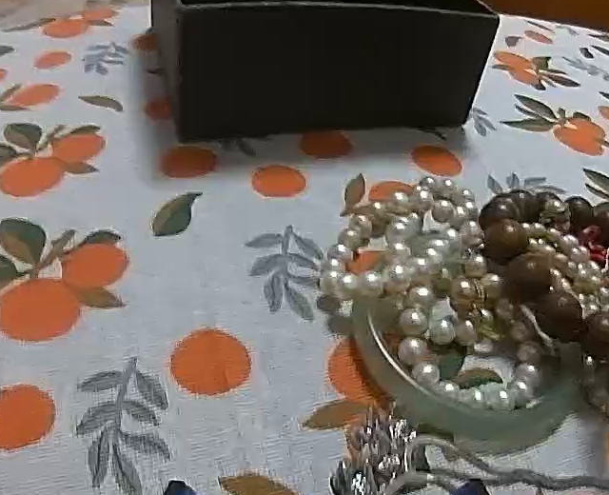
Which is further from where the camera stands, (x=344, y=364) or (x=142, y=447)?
(x=344, y=364)

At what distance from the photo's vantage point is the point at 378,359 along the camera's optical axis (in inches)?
5.89

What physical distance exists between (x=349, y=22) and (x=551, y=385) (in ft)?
0.466

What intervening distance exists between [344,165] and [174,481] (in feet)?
0.467

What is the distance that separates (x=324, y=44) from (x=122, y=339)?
5.00 inches

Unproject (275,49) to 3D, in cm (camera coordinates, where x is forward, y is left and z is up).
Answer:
(20.4, 1.1, 7.2)

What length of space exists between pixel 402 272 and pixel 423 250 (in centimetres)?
1.5

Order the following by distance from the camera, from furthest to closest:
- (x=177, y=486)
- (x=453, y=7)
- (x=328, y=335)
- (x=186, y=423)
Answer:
(x=453, y=7)
(x=328, y=335)
(x=186, y=423)
(x=177, y=486)

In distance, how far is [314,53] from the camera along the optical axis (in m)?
0.210

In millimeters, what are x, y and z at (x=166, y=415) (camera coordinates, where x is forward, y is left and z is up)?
(138, 34, -41)

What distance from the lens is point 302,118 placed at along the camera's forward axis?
230mm

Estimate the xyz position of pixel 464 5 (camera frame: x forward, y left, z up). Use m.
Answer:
(0.238, -0.069, 0.110)

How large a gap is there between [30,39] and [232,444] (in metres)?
0.262

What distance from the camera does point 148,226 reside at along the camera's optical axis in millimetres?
187

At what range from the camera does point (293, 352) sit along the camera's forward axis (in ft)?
0.512

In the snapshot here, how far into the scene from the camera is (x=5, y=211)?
18.6 cm

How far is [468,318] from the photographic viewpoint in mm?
163

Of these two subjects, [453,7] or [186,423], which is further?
[453,7]

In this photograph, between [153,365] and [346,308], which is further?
[346,308]

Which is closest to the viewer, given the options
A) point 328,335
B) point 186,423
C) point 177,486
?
point 177,486

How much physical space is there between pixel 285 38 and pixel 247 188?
5.6 centimetres

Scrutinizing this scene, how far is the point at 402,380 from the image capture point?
0.145 m

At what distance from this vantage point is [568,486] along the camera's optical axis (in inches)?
5.25
